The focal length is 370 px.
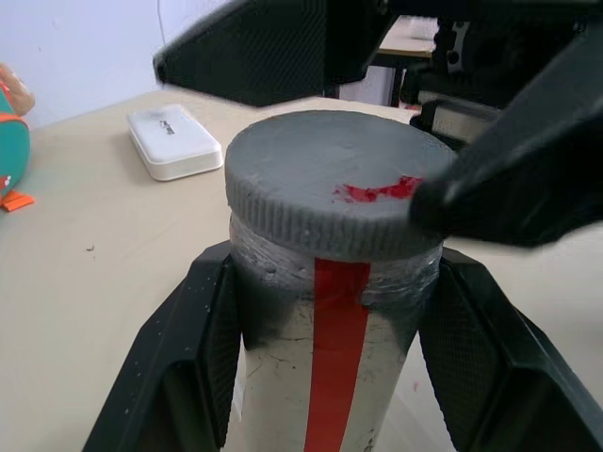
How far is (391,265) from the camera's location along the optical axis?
62 millimetres

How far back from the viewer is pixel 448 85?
11.0 centimetres

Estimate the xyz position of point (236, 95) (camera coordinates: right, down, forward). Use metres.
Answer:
(-0.017, -0.036, 0.100)

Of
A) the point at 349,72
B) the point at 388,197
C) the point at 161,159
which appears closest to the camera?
the point at 388,197

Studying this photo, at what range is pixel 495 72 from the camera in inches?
3.90

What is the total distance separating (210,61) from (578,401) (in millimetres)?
98

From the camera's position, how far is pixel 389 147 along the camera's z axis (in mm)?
78

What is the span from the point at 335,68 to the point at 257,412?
9.9cm

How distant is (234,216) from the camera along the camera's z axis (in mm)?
71

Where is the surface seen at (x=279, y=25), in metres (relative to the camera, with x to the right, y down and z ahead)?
(-0.005, -0.049, 0.090)

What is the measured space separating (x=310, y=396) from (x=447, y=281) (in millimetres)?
38

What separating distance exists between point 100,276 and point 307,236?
26.1 centimetres

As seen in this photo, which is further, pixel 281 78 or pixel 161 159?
pixel 161 159

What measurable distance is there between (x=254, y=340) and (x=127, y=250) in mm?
252

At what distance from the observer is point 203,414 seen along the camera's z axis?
0.207ft

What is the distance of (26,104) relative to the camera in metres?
0.46

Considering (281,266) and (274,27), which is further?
(274,27)

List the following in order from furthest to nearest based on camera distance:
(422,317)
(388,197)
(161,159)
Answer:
(161,159), (422,317), (388,197)

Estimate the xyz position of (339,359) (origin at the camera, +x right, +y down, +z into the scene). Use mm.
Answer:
(8, 26, 74)

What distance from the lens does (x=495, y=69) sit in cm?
9.9

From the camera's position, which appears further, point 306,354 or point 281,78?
point 281,78

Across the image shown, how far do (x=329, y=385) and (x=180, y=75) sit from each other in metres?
0.08

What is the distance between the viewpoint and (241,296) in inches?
3.09
